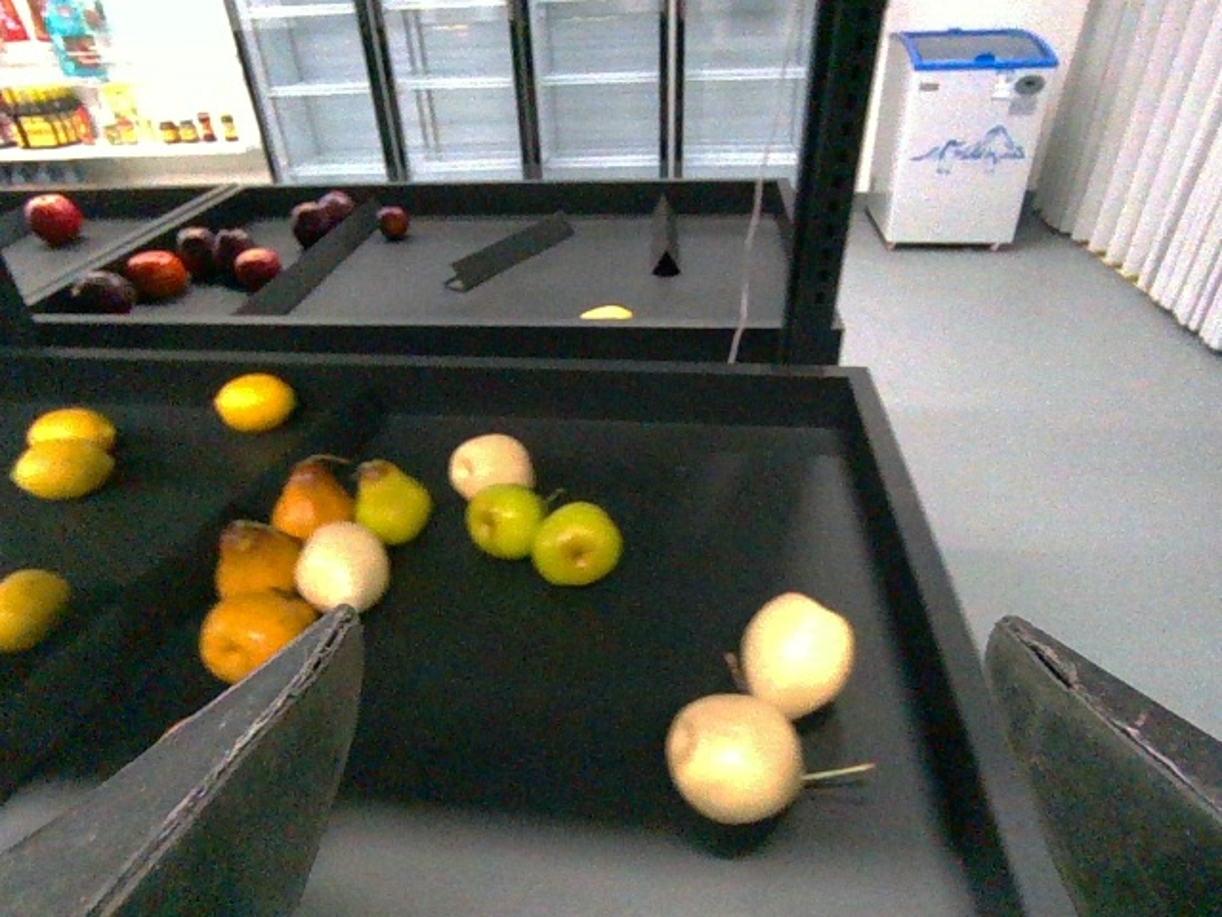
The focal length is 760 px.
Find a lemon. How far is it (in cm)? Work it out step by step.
Location: (252, 402)
Endpoints: (214, 402), (294, 402)
Size in the image = 294 - 214 = 80 px
Physical size: about 9.2 cm
Depth = focal length * physical size / size in the image = 760 * 9.2 / 80 = 87.4 cm
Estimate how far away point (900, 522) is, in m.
0.669
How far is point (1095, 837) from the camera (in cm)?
8.1
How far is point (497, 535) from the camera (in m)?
0.703
